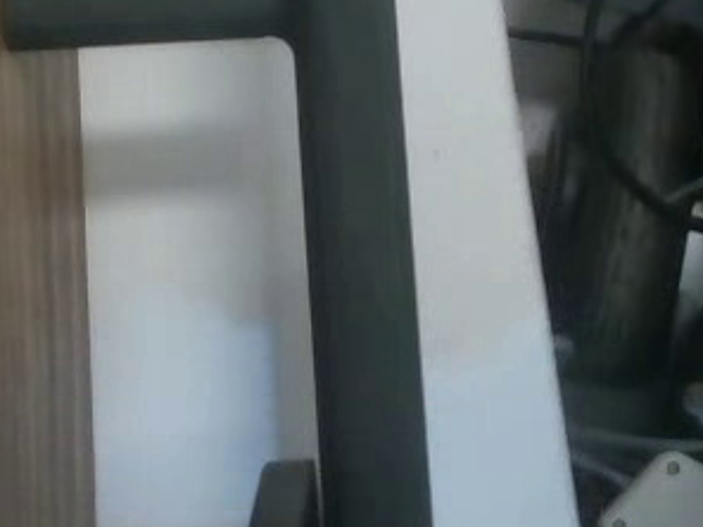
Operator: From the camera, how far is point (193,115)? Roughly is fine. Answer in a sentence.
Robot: The distance between the lens and point (193,115) is 27cm.
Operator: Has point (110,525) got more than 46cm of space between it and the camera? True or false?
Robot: false
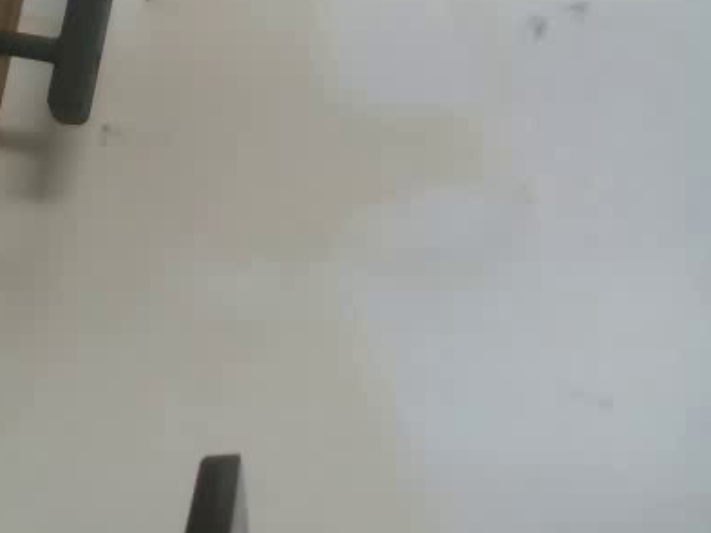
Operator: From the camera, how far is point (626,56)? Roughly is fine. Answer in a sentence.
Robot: The distance between the lens and point (626,56) is 50cm.
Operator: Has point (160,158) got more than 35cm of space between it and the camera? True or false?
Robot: true
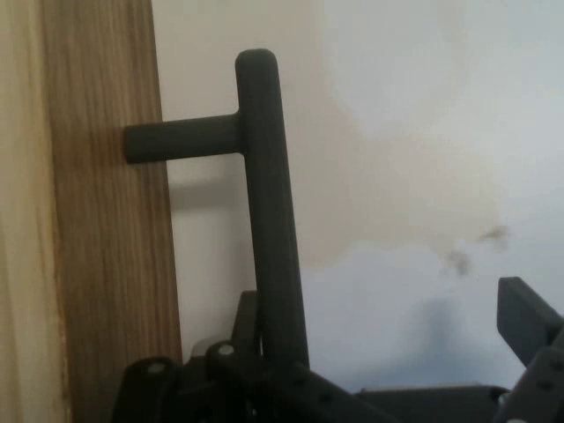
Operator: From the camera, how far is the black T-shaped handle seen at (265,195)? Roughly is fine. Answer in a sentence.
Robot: The distance between the lens and the black T-shaped handle seen at (265,195) is 17cm.
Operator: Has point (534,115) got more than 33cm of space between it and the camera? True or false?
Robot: false
